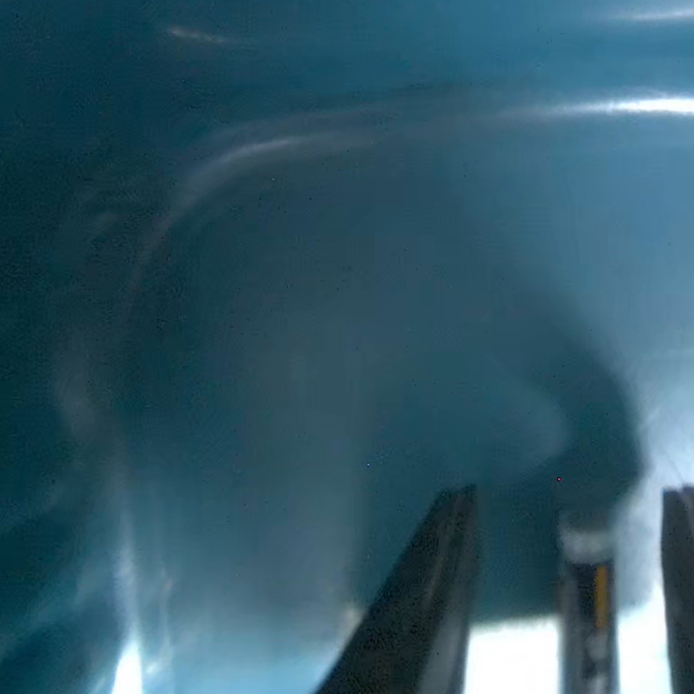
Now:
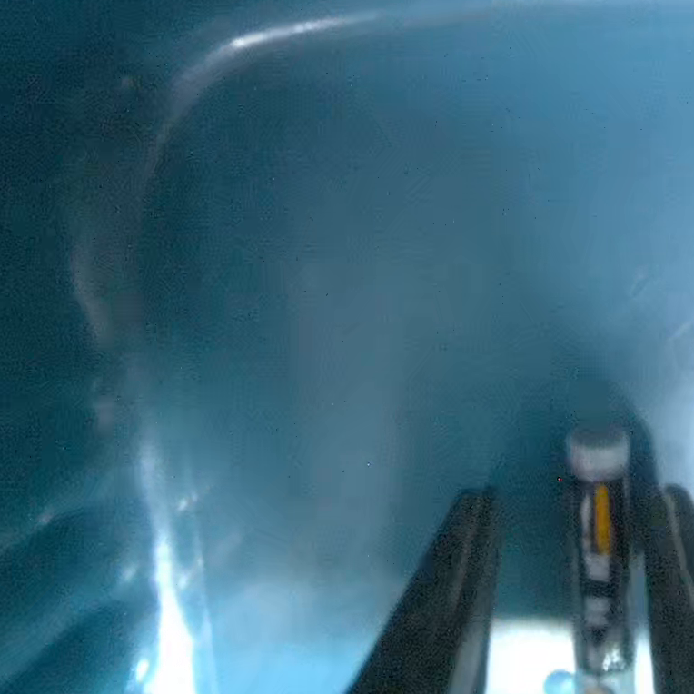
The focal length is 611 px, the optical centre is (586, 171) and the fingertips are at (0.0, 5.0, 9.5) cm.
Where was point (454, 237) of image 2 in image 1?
[435, 327]
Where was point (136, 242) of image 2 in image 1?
[122, 334]
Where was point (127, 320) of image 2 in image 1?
[106, 408]
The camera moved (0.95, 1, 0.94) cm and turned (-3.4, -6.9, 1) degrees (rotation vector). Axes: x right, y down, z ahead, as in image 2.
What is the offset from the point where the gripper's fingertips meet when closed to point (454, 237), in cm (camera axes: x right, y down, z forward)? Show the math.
In image 1: (435, 327)
Lens distortion: small
With the camera's turn undone = (435, 327) rotated by (3.4, 6.9, -1) degrees = (515, 288)
Shift in x = 515 - 454 = 61 px
Pixels from centre = 515 - 586 = -71 px
Depth = (focal length × move right - pixels from centre × move ahead) / shift = (611 × 0.95 - (-71) × 0.94) / 61 = (580.45 - (-66.74)) / 61 = 647.19 / 61 = 10.6 cm
Right of the camera = (x - centre x) × depth / focal length = (454 - 586) × 10.6 / 611 = -2.3 cm
Down from the camera = (y - centre y) × depth / focal length = (237 - 171) × 10.6 / 611 = 1.1 cm
From the fingertips = (right, down, depth) - fingertips = (-2.3, 1.1, 10.6) - (0.0, 5.0, 9.5) = (-2.3, -3.9, 1.1) cm
If I closed now, would that point be between the fingertips? no
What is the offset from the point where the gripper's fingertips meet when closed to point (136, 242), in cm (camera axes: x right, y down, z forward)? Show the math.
In image 1: (122, 334)
Lens distortion: small
With the camera's turn undone = (122, 334) rotated by (3.4, 6.9, -1) degrees = (236, 292)
Shift in x = 236 - 136 = 100 px
Pixels from centre = 236 - 586 = -350 px
Depth = (focal length × move right - pixels from centre × move ahead) / shift = (611 × 0.95 - (-350) × 0.94) / 100 = (580.45 - (-329)) / 100 = 909.45 / 100 = 9.1 cm
Right of the camera = (x - centre x) × depth / focal length = (136 - 586) × 9.1 / 611 = -6.7 cm
Down from the camera = (y - centre y) × depth / focal length = (242 - 171) × 9.1 / 611 = 1.1 cm
From the fingertips = (right, down, depth) - fingertips = (-6.7, 1.1, 9.1) - (0.0, 5.0, 9.5) = (-6.7, -3.9, -0.4) cm
If I closed now, would that point be between the fingertips? no
